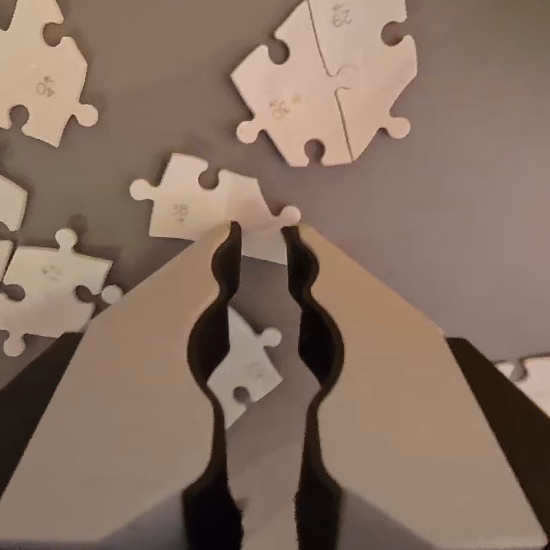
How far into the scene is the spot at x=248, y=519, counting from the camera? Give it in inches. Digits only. 7.1
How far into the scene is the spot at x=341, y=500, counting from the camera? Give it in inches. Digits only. 2.7
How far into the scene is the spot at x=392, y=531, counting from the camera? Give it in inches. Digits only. 2.6
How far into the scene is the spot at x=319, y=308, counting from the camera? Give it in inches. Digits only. 4.0
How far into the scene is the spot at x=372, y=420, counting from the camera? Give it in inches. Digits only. 3.1
